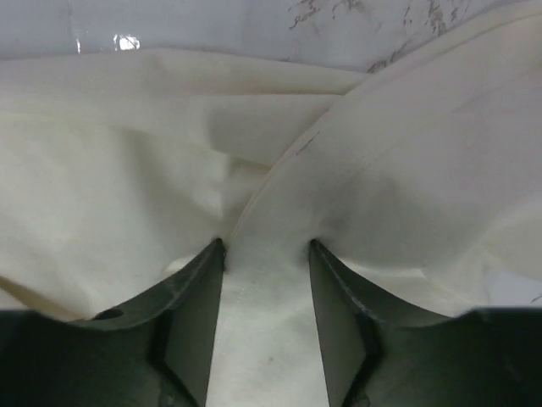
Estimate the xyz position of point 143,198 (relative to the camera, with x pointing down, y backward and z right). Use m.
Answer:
(-0.002, -0.142, -0.054)

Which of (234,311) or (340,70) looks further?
(234,311)

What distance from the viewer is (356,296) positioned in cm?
8.6

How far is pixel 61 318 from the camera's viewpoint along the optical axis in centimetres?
16.0

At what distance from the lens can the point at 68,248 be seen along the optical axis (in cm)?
14.9

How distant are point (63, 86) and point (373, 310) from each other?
125 mm

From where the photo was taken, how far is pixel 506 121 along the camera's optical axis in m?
0.128

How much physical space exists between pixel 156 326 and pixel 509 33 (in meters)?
0.157

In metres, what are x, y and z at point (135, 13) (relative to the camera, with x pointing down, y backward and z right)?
(-0.068, -0.116, -0.048)

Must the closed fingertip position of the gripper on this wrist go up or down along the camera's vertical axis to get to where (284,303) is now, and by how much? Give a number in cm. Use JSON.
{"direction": "down", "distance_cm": 2.8}

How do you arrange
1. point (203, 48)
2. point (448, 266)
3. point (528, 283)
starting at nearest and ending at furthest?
point (203, 48) → point (448, 266) → point (528, 283)

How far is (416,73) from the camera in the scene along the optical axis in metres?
0.124

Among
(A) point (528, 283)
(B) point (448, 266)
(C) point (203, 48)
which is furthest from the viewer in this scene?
(A) point (528, 283)

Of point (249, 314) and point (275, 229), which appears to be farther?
point (249, 314)

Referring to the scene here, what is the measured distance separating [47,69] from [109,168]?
0.040 meters

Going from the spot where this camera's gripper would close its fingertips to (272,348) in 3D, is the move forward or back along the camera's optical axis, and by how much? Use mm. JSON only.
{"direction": "forward", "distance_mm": 29}

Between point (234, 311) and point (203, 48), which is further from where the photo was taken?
point (234, 311)

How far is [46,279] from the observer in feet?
0.505

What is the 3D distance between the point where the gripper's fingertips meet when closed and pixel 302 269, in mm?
19

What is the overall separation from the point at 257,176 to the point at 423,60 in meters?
0.078

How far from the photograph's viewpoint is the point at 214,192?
14.2 centimetres

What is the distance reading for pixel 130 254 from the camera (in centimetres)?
15.2

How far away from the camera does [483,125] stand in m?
0.128

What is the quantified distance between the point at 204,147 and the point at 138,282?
0.247 feet

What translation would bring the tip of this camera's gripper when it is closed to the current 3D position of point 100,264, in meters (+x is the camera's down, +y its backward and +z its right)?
(0.007, -0.004, -0.077)

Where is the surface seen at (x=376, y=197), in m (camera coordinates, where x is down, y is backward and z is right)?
(-0.003, -0.134, 0.043)

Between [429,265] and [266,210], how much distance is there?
2.98 inches
